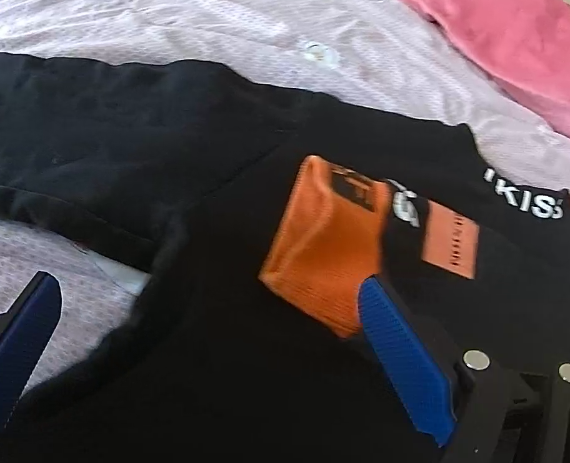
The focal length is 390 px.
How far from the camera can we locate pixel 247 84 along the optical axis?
0.249m

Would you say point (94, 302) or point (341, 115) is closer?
point (94, 302)

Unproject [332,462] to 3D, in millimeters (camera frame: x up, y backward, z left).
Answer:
(-98, -142, -24)

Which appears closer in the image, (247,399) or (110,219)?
(247,399)

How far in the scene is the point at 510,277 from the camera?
0.738 ft

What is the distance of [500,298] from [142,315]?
0.674ft

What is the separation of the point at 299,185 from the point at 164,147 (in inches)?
2.99

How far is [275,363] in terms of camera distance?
15.8 cm

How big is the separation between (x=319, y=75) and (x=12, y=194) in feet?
0.766

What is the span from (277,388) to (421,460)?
0.277 feet

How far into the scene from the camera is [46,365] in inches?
5.20

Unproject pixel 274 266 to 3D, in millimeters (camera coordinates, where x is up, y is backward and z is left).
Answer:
(-16, -174, 5)

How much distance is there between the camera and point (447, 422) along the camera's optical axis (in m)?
0.068

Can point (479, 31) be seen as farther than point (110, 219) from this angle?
Yes

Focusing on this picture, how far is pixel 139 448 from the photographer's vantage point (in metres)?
0.116

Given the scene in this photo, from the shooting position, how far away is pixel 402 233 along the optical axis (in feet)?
0.689

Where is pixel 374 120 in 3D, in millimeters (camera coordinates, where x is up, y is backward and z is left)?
(77, -264, -66)

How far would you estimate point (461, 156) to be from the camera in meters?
0.270

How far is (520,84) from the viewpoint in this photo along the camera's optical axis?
0.367m

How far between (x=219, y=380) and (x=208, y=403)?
0.035 feet

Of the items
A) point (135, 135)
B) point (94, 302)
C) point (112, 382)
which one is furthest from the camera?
point (135, 135)

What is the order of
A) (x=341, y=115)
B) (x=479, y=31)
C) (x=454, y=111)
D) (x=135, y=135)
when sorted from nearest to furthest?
1. (x=135, y=135)
2. (x=341, y=115)
3. (x=454, y=111)
4. (x=479, y=31)

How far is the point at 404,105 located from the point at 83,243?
26.8cm
